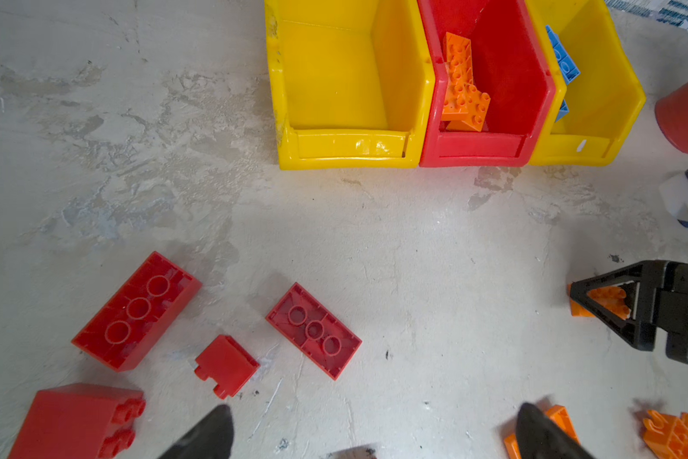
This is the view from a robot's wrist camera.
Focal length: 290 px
Compared with the studded blue lego at pixel (569, 69), the jaws are further to the left in the image.
Centring the red container at pixel (512, 76) horizontally in the photo means moving it to the left.
